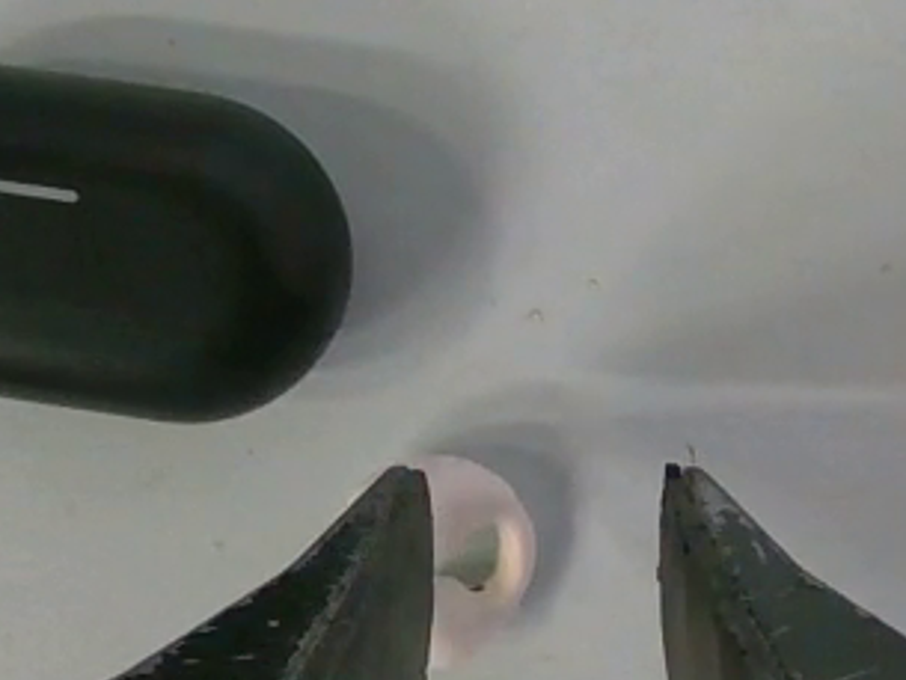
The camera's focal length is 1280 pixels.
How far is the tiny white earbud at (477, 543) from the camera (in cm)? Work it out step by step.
True size ≈ 2.5 cm
Endpoints: (471, 461), (485, 639)
Apparent size = √((485 - 471)² + (639 - 461)²) = 179 px
Depth = focal length × true size / apparent size = 1280 × 2.5 / 179 = 17.9 cm
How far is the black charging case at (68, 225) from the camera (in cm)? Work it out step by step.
True size ≈ 3.8 cm
Endpoints: (41, 400), (91, 77)
Apparent size = √((91 - 41)² + (400 - 77)²) = 327 px
Depth = focal length × true size / apparent size = 1280 × 3.8 / 327 = 14.9 cm
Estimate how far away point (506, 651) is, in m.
0.176
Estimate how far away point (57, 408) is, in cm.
17.1
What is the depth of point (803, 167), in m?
0.161
